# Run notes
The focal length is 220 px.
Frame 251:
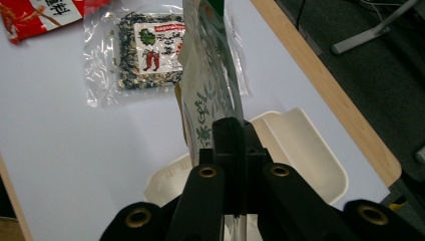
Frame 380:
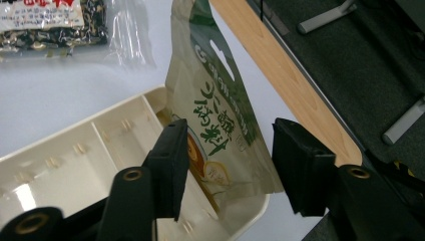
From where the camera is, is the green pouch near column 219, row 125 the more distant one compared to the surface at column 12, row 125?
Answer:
No
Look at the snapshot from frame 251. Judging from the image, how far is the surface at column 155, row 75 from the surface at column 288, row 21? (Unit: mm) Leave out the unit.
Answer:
332
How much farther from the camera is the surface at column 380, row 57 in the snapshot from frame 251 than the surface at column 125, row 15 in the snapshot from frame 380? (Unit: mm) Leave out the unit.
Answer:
1173
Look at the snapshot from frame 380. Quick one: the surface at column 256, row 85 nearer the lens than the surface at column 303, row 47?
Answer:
Yes
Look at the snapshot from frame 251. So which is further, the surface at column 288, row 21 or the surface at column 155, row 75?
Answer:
surface at column 288, row 21
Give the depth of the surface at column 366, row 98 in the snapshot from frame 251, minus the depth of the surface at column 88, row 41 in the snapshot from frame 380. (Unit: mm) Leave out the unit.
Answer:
1068
